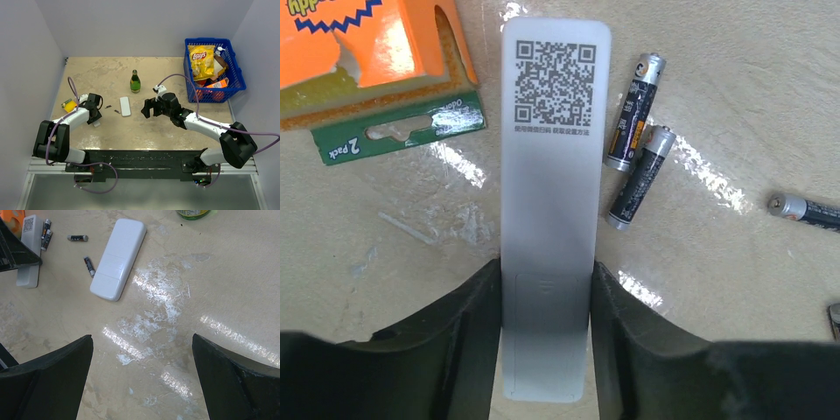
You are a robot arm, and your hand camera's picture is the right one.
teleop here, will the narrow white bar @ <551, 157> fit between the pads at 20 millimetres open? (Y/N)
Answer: N
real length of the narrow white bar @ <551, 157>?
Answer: 145 millimetres
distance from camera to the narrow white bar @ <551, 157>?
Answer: 116 millimetres
